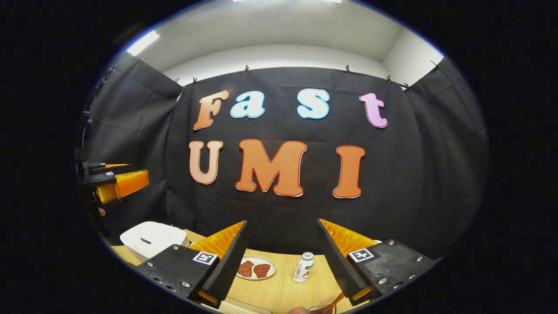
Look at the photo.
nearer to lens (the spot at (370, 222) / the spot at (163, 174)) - The spot at (370, 222)
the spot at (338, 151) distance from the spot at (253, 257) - 0.751 m
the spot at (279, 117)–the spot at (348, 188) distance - 0.579 m
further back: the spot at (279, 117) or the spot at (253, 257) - The spot at (279, 117)
